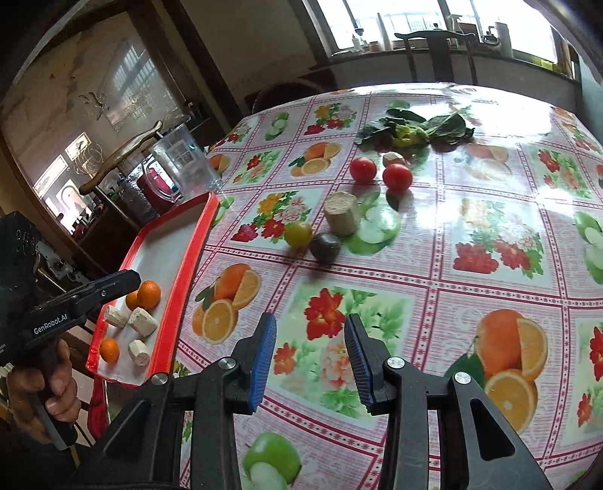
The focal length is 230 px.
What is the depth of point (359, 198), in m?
0.244
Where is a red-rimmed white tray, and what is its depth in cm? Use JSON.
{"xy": [166, 249], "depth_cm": 33.8}
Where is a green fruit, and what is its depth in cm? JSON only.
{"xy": [271, 448], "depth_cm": 11.9}
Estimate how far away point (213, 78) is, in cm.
126.0
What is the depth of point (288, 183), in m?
0.319
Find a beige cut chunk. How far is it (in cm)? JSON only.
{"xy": [342, 211], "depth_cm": 20.1}
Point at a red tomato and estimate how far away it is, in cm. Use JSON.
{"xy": [396, 176], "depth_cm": 21.4}
